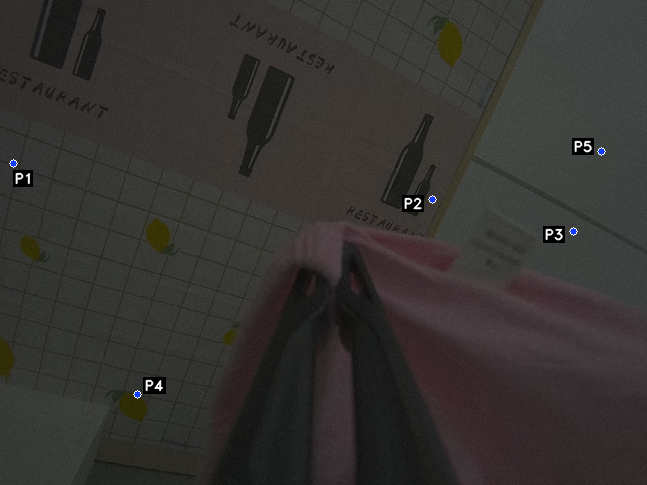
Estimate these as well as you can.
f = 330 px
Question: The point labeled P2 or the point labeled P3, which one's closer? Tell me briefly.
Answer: The point labeled P2 is in front.

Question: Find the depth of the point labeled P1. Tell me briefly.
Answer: I'd say 466 mm.

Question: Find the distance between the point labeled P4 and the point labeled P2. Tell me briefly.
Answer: approx 687 mm

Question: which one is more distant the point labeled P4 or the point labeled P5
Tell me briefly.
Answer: The farther one is the point labeled P5.

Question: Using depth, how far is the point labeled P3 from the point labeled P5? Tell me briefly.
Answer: Roughly 224 mm.

